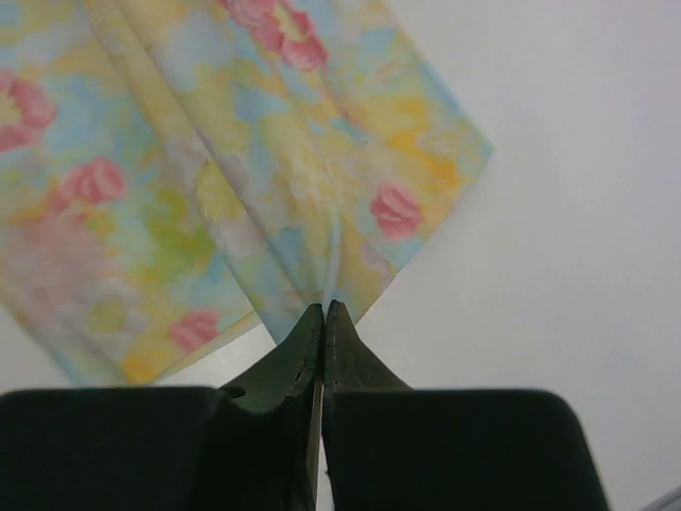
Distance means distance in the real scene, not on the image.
How far is the spot at [452, 279] to the spot at [46, 124]? Tell me briefly.
Answer: Looks like 26.2 cm.
Of the spot at [477, 231] and the spot at [269, 73], which has the smaller depth? Answer in a sentence.
Answer: The closer one is the spot at [269, 73].
Estimate the camera's range to the spot at [46, 124]. Answer in a sentence.
Answer: The depth is 23.4 cm.
Going by depth from the camera, is the spot at [653, 467] the nearer one relative to the spot at [430, 227]? True or false?
Answer: false
